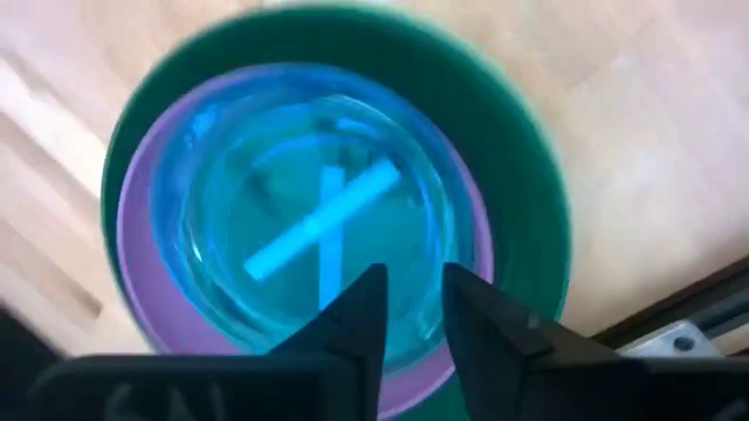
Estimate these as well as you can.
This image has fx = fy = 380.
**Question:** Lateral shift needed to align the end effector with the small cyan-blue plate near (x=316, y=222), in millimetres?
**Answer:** 41 mm left

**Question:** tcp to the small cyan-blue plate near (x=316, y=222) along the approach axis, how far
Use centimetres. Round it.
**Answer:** 8 cm

